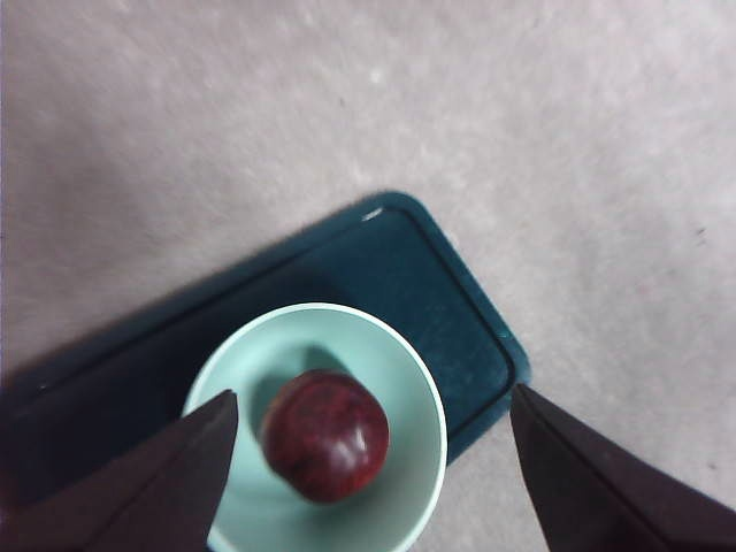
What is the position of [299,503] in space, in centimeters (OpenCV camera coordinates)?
(-4.0, 11.9, 27.5)

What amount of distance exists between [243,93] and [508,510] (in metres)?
0.313

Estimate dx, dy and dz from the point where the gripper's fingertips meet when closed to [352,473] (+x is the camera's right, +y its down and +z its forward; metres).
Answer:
(-0.012, 0.059, 0.113)

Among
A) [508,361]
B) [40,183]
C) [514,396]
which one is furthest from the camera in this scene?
[508,361]

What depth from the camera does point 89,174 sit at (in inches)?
11.69

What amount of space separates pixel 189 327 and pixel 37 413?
7.8 cm

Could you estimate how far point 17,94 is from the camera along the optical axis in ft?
0.982

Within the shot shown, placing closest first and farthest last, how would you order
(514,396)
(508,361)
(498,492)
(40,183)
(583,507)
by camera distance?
(583,507), (514,396), (40,183), (498,492), (508,361)

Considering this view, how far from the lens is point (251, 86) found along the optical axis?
1.157ft

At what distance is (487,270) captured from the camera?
366 millimetres

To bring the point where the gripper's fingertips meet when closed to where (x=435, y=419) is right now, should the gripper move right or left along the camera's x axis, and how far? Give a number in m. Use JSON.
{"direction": "right", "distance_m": 0.028}

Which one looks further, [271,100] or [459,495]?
[271,100]

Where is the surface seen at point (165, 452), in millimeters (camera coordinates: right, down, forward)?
(-37, 31, 92)

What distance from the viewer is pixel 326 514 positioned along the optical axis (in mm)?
270

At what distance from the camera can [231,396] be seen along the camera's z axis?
0.386ft

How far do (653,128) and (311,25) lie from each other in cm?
32.0

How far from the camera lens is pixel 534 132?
16.85 inches

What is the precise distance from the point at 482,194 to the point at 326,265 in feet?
0.454

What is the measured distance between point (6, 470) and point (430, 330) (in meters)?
0.229

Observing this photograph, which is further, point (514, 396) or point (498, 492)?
point (498, 492)

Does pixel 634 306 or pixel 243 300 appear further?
pixel 634 306

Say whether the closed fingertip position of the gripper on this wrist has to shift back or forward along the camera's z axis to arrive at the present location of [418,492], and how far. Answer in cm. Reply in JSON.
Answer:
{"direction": "forward", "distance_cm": 12.9}

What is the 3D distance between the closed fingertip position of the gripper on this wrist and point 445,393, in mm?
207

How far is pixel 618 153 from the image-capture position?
1.487 feet

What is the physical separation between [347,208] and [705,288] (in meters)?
0.310

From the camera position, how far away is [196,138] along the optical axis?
326mm

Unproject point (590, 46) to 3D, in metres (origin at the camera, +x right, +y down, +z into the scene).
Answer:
(0.200, -0.216, 0.492)
